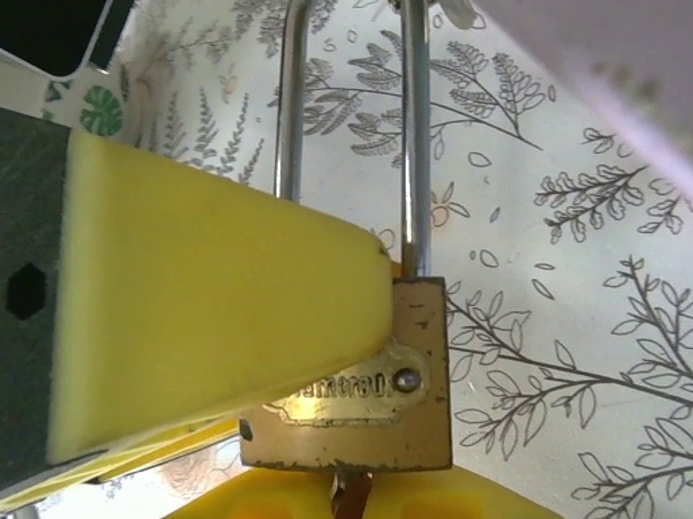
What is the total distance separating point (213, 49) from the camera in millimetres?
237

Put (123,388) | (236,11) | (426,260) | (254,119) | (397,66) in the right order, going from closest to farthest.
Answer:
1. (123,388)
2. (426,260)
3. (397,66)
4. (254,119)
5. (236,11)

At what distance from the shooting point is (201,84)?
239 mm

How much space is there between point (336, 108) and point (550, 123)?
7.2cm

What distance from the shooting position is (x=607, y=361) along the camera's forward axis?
9.1cm

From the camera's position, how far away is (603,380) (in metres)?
0.091

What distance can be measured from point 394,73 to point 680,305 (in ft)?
0.311

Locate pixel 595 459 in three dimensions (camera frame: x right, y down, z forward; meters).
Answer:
(0.043, 0.034, 0.089)

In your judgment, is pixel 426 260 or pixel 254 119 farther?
pixel 254 119

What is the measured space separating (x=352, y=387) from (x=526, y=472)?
0.160 ft

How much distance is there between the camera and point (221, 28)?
235 millimetres

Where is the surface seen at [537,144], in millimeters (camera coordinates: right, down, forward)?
(40, -24, 110)

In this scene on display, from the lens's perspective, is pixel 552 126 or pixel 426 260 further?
pixel 552 126

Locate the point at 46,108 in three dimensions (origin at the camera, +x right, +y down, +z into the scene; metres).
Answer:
(-0.130, -0.065, 0.226)

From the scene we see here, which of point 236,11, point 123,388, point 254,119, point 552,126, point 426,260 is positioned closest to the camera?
point 123,388

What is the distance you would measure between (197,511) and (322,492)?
0.016m

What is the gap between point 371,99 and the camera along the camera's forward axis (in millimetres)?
152

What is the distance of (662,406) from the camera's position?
0.084m

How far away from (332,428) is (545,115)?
0.079 m

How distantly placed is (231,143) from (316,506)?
16.4cm

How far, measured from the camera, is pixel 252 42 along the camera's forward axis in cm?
21.1

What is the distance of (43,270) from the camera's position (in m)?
0.055

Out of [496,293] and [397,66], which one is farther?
[397,66]
